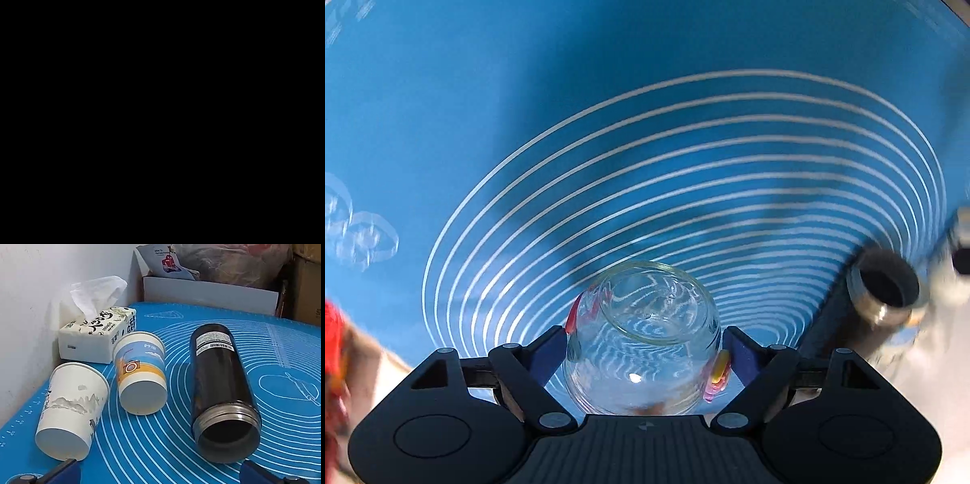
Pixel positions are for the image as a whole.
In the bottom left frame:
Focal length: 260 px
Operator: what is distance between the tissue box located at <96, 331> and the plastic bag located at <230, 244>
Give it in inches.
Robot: I'd say 18.8 in.
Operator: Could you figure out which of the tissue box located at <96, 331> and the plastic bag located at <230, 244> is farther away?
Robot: Farther: the plastic bag
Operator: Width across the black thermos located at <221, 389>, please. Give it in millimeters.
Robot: Maybe 54 mm.
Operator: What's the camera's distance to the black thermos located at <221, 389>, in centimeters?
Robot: It's 22.6 cm away.
